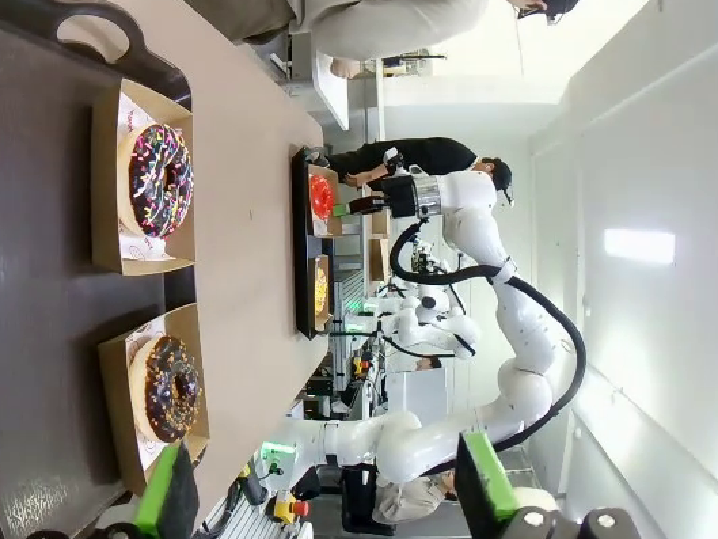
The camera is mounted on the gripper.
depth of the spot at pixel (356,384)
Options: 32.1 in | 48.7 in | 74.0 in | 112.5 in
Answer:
112.5 in
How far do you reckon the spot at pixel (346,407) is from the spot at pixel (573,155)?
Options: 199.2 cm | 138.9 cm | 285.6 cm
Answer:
285.6 cm
